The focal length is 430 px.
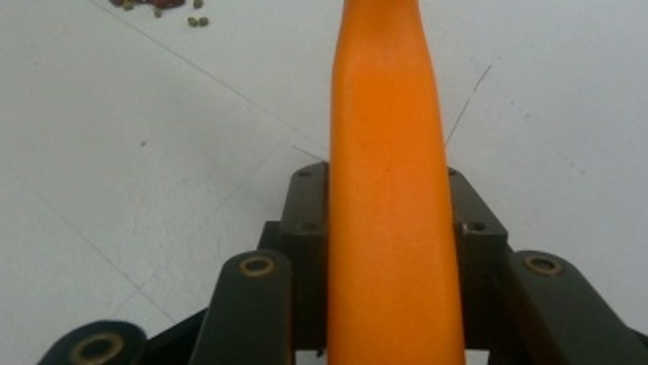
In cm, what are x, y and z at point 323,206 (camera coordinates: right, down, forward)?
(0.0, 0.5, 9.1)

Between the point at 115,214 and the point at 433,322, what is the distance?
5.90 inches

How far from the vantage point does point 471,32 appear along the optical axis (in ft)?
0.729

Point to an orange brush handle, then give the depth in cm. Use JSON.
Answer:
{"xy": [392, 233], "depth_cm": 7.8}

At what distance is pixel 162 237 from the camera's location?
173mm

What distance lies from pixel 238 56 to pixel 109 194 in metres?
0.091

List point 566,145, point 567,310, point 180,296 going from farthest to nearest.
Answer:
point 566,145 > point 180,296 > point 567,310

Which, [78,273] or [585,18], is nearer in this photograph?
[78,273]

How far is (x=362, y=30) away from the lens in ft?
0.323

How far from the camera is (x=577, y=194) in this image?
0.578 ft

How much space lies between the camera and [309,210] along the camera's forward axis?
0.289 feet

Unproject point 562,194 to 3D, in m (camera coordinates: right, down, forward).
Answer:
(0.099, 0.005, 0.176)

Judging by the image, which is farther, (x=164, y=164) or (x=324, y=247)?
(x=164, y=164)

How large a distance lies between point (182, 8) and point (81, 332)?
216 millimetres

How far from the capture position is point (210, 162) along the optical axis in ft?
0.619

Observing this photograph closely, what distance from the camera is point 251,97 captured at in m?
0.206

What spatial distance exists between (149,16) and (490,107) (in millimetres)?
187

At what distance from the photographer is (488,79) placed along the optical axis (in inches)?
8.14
